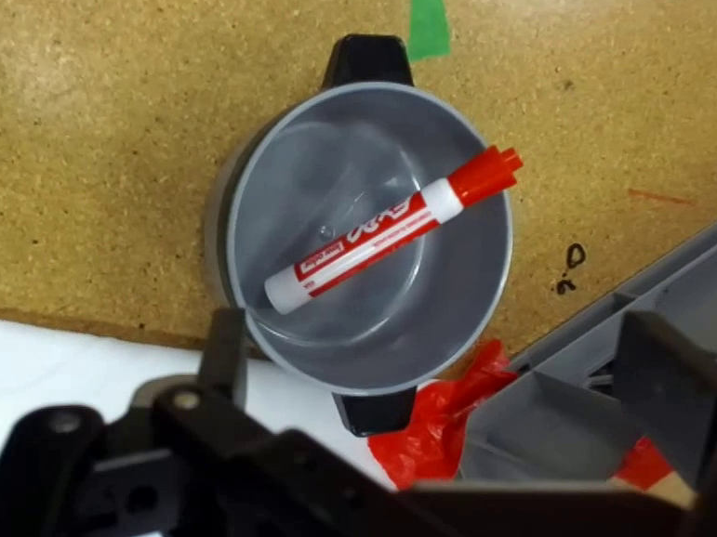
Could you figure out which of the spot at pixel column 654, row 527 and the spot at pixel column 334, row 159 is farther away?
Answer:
the spot at pixel column 334, row 159
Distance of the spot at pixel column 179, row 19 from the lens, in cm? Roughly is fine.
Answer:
about 28 cm
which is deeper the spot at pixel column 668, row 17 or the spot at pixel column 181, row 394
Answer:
the spot at pixel column 668, row 17
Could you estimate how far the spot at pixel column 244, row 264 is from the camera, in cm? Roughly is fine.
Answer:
about 30 cm
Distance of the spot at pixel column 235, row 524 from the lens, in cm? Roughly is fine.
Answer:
about 10 cm
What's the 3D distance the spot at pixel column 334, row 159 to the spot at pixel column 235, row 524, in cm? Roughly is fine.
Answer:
about 23 cm
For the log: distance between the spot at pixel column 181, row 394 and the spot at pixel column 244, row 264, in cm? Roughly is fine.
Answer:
about 19 cm
